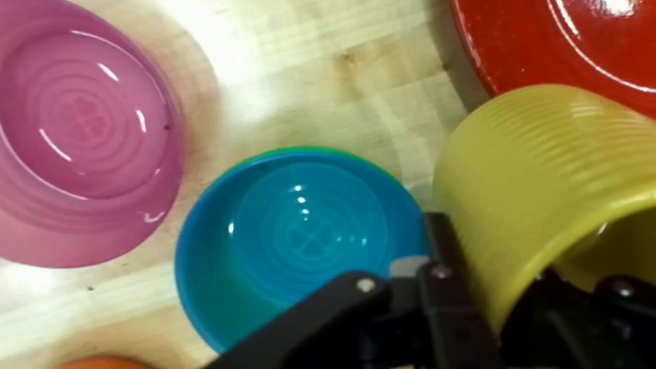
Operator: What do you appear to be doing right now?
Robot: I seem to be handling a tipped cup among some dishes, perhaps to move it or put it down.
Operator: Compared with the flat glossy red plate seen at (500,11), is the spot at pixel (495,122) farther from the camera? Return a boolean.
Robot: False
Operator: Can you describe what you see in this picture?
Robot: A black gripper is at a yellow cup above a light wooden surface, with blue and pink dishes, part of a glossy red dish and a bit of something orange around it.
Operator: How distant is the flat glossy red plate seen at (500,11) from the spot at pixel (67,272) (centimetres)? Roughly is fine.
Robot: 27 centimeters
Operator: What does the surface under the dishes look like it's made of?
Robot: It looks like light-coloured wood.
